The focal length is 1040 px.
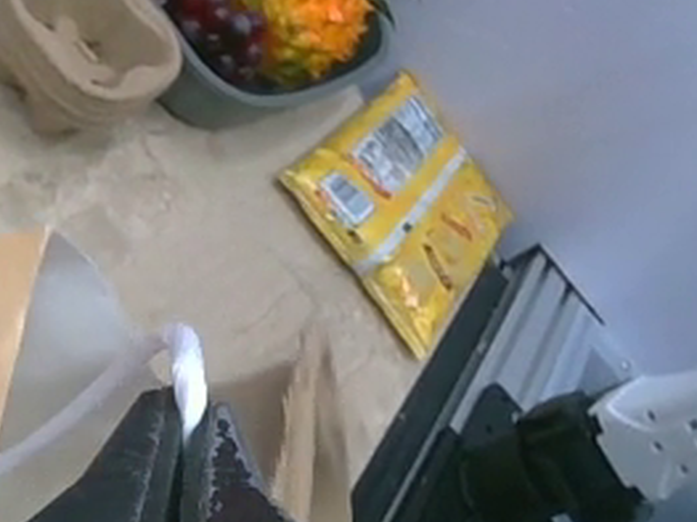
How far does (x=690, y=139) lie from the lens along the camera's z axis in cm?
88.4

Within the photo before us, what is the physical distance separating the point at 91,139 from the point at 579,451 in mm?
372

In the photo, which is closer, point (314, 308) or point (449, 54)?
point (314, 308)

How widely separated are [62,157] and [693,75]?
20.09 inches

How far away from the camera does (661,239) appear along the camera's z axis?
941 mm

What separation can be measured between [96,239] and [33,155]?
0.07 metres

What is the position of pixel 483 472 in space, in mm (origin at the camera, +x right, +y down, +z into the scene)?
(92, 147, 734)

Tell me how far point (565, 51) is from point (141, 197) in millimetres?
405

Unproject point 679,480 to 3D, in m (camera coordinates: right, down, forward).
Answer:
(0.192, 0.128, 0.628)

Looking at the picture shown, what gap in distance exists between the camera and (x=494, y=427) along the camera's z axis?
808 mm

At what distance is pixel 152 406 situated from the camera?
131 millimetres

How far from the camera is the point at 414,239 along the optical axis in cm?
82.1

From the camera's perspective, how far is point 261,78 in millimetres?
761

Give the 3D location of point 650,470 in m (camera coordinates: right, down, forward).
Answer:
(0.178, 0.125, 0.638)

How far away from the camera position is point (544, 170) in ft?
3.12

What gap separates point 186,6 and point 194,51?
0.03m

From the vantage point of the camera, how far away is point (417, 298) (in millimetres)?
797

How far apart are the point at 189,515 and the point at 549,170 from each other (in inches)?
34.62

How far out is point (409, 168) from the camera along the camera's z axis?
0.87 meters
